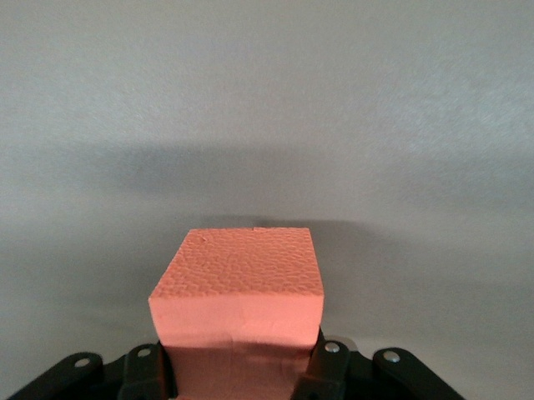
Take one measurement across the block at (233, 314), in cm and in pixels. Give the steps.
Actual size ≈ 5.9 cm
Edges: (151, 314), (321, 314)
Size in the image = 321 − 151 = 170 px
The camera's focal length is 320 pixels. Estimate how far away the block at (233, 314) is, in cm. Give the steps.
Depth = focal length × actual size ÷ size in the image = 320 × 5.9 ÷ 170 = 11.1 cm
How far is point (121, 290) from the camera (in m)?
0.23
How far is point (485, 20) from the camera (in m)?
0.17
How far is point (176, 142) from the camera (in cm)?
20.1
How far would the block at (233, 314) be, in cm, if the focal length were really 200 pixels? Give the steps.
Depth = focal length × actual size ÷ size in the image = 200 × 5.9 ÷ 170 = 6.9 cm
